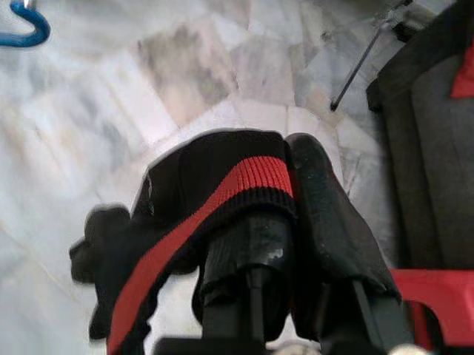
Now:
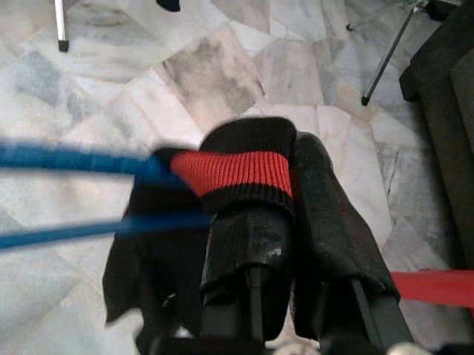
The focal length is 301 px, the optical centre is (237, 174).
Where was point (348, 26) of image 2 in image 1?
[324, 35]
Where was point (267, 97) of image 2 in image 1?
[241, 91]
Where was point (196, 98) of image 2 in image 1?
[169, 84]
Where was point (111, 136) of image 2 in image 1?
[75, 111]
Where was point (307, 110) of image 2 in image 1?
[279, 109]
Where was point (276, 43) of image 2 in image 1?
[254, 40]
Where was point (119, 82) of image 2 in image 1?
[88, 57]
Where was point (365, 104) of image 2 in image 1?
[333, 110]
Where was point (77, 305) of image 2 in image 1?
[20, 284]
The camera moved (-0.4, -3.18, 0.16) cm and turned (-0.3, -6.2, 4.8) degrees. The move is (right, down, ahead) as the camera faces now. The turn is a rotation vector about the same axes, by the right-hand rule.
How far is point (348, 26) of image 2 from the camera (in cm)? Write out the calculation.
In image 1: (324, 35)
Lens distortion: small
With the camera's turn undone = (324, 35) rotated by (0.3, 6.2, -4.8) degrees = (348, 20)
Shift in y = 20 - 26 = -6 px, too small to triangulate
Depth by eye ~ 131.7 cm
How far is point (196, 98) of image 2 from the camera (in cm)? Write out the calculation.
In image 1: (169, 84)
Lens distortion: small
With the camera's turn undone = (169, 84) rotated by (0.3, 6.2, -4.8) degrees = (195, 89)
Shift in y = 89 - 98 = -9 px, too small to triangulate
Depth by eye ~ 95.9 cm
